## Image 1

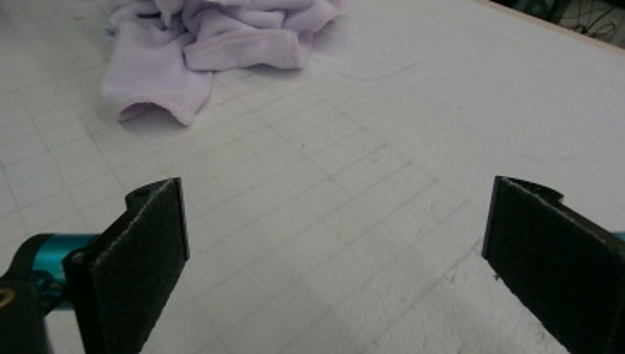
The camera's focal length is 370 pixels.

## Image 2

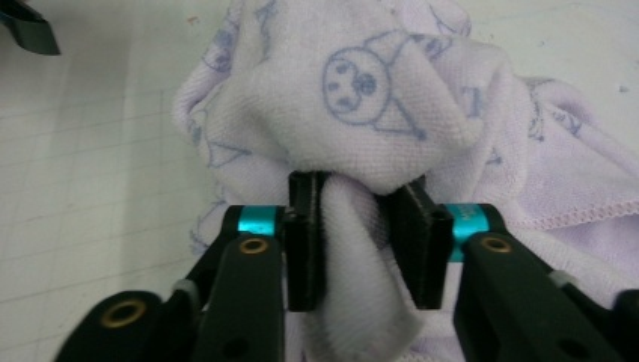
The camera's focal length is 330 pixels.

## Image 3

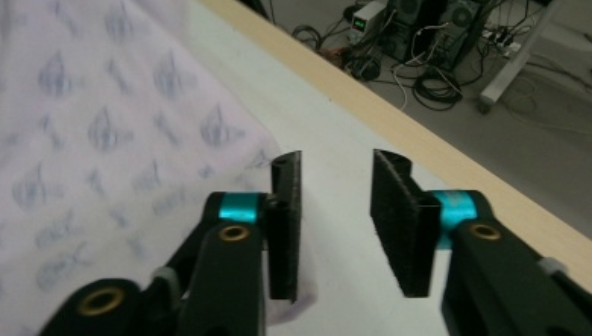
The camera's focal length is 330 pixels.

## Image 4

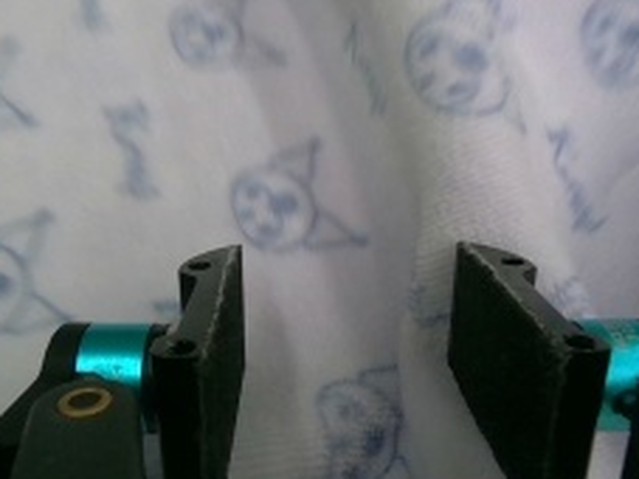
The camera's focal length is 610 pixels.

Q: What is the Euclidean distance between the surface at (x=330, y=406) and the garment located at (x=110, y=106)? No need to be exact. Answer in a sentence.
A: Measured point to point, the surface at (x=330, y=406) and the garment located at (x=110, y=106) are 10cm apart.
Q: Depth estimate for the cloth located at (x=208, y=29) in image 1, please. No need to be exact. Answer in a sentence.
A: The camera is separated from the cloth located at (x=208, y=29) in image 1 by 27cm.
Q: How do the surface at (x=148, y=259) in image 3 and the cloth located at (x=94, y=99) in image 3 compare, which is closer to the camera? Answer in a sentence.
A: Of the surface at (x=148, y=259) in image 3 and the cloth located at (x=94, y=99) in image 3, the camera is closer to the surface at (x=148, y=259) in image 3.
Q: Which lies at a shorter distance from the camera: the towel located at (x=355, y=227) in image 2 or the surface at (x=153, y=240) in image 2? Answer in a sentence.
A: When the towel located at (x=355, y=227) in image 2 and the surface at (x=153, y=240) in image 2 are compared by distance to the camera, the closer is the towel located at (x=355, y=227) in image 2.
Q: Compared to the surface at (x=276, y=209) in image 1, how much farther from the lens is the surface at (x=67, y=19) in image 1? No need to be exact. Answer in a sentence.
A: Along the optical axis, the surface at (x=67, y=19) in image 1 is offset behind the surface at (x=276, y=209) in image 1 by 14cm.
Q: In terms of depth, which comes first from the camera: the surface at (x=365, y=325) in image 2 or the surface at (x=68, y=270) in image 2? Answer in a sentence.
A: Between the surface at (x=68, y=270) in image 2 and the surface at (x=365, y=325) in image 2, the nearer to the camera turns out to be the surface at (x=365, y=325) in image 2.
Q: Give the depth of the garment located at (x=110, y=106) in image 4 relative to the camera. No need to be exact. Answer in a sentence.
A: The scene depth at the garment located at (x=110, y=106) in image 4 is 17cm.
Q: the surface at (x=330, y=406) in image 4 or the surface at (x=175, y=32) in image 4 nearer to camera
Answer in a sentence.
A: In the comparison between the surface at (x=330, y=406) in image 4 and the surface at (x=175, y=32) in image 4, the closer to the camera is the surface at (x=330, y=406) in image 4.
